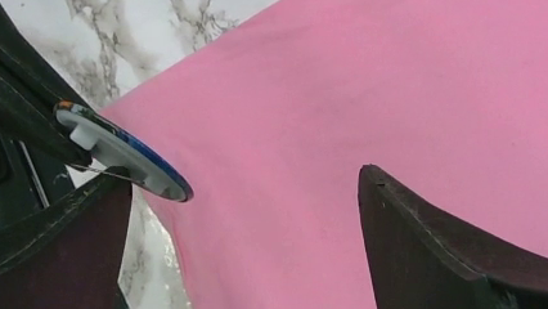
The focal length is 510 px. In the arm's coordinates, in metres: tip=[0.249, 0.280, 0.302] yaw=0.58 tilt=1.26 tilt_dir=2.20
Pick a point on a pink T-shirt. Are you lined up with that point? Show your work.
Pink T-shirt: at (483, 57)
Going straight down, the gripper lands at: (316, 263)
Offset right in the picture ≈ 0.156 m
Offset up in the picture ≈ 0.168 m
Picture right, in the arm's axes = (cos(yaw), sin(yaw)) = (cos(0.58), sin(0.58)) = (0.836, 0.548)
Picture up, in the arm's axes = (-sin(yaw), cos(yaw)) = (-0.548, 0.836)
Move = offset right × picture right + offset up × picture up = 0.156 × (0.836, 0.548) + 0.168 × (-0.548, 0.836) = (0.038, 0.226) m
Goal = tip + move = (0.249, 0.280) + (0.038, 0.226) = (0.287, 0.506) m
Length of the move = √(0.038² + 0.226²) = 0.229 m
Lined up (within 0.02 m)? 0.229 ≥ 0.02, so no
